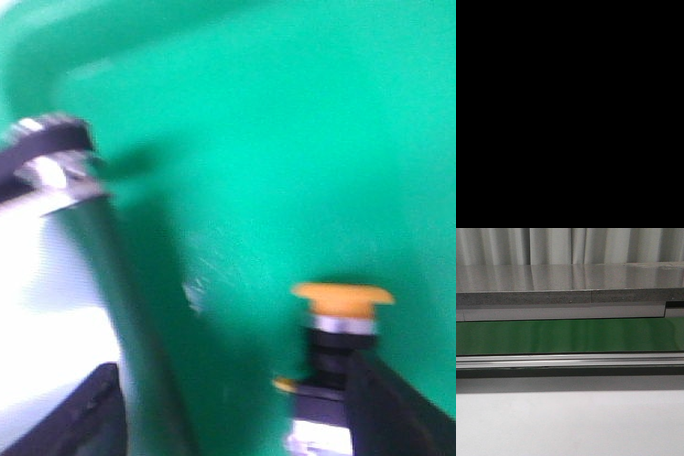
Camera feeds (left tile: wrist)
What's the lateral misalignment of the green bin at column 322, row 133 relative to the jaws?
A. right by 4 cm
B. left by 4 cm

A

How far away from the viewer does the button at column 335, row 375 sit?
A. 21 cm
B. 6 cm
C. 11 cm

A

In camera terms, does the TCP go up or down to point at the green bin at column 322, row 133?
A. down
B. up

B

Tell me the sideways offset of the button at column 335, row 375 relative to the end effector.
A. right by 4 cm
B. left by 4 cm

A

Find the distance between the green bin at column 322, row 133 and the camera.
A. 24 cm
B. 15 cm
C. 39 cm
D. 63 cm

A

